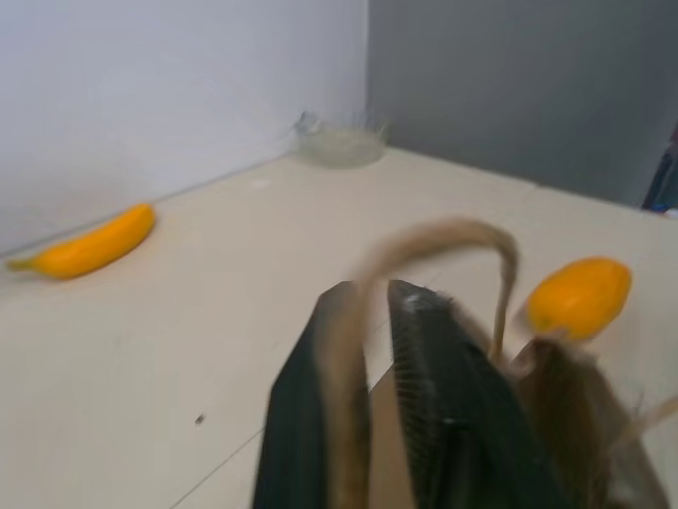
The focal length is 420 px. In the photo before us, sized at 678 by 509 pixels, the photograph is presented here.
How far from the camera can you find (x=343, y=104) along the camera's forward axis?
2.826ft

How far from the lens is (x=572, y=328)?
32.6 centimetres

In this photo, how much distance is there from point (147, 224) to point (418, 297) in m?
0.52

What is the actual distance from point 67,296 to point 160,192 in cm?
24.7

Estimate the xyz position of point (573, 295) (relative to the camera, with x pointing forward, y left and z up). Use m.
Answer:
(0.333, -0.186, -0.032)

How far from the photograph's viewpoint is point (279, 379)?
69mm

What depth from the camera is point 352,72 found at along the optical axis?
0.85m

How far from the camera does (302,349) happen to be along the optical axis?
72 millimetres

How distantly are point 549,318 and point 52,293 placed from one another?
0.48m

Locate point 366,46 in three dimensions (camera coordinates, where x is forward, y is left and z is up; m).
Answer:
(0.846, -0.051, 0.425)

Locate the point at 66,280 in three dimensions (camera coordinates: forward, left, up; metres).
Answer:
(0.452, 0.299, -0.027)

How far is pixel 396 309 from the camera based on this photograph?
81mm

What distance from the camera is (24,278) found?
457mm

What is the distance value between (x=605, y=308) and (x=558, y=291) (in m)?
0.04

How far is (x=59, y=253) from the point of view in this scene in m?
0.45

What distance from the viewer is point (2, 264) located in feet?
1.58

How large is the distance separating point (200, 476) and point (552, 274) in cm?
34.4
